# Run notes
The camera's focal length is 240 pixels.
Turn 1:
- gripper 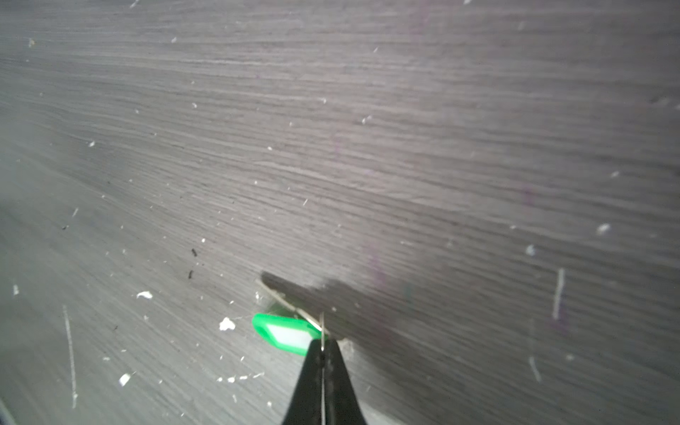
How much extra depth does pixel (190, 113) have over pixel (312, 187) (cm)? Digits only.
3.7
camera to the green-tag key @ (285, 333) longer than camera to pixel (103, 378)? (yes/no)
No.
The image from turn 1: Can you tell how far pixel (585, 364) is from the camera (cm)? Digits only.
8.1
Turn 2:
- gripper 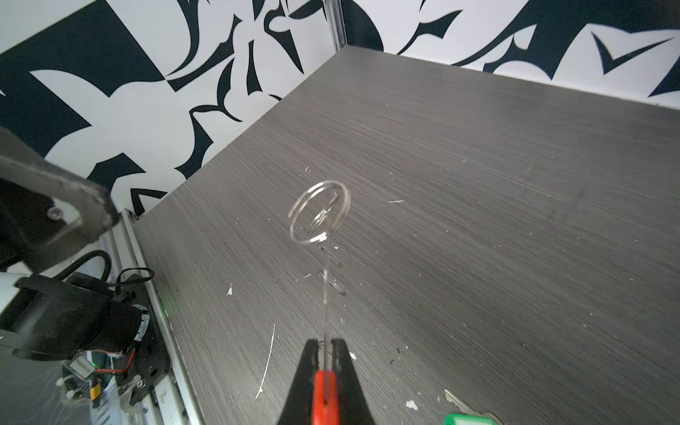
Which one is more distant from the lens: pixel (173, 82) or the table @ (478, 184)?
pixel (173, 82)
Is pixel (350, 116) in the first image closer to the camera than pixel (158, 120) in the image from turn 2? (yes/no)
Yes.
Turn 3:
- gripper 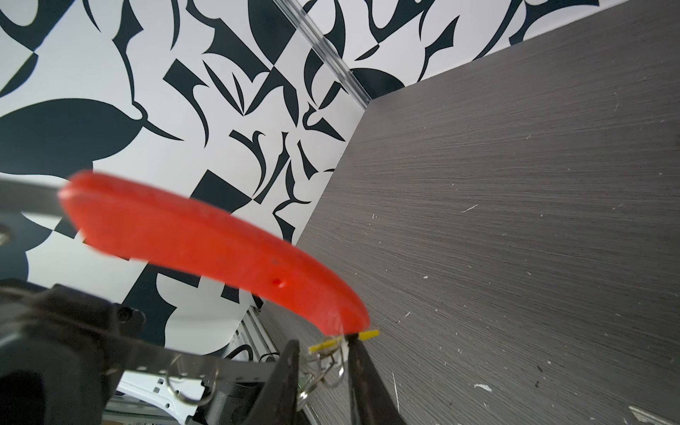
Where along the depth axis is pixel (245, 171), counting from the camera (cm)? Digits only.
66.5
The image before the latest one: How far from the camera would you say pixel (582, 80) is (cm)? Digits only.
40.6
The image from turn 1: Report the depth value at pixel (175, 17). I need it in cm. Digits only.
17.0
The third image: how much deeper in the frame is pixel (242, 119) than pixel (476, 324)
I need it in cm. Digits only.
36.4
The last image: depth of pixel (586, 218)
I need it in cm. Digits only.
25.7
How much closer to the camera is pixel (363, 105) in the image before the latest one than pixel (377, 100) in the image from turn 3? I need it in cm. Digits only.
21.8
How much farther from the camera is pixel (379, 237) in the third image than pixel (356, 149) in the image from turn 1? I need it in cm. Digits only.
35.2
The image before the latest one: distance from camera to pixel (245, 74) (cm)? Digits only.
61.2
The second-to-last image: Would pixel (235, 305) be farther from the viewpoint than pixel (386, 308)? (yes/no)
Yes.
